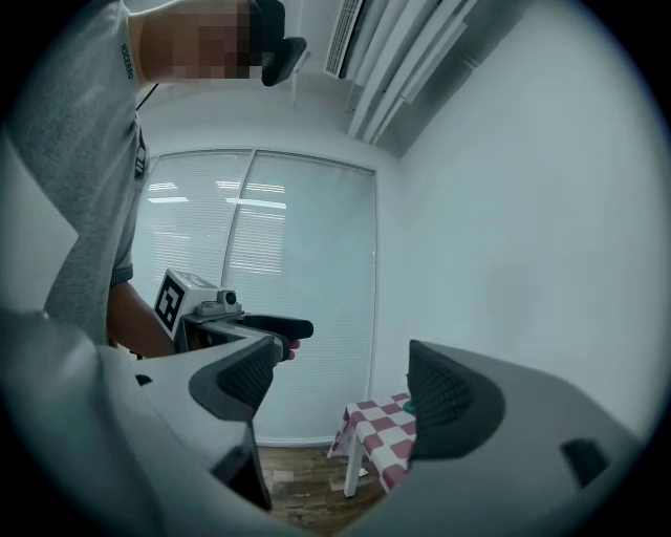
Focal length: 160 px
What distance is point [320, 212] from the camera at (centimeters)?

About 114.4 cm from the camera.

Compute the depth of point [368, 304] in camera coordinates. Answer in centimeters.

That's 112.5 cm.

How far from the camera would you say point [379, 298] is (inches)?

Its depth is about 44.5 in.

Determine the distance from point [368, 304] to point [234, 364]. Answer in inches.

approx 44.6 in

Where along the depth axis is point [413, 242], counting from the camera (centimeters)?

Looks like 118.6 cm.

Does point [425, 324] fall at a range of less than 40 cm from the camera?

No.

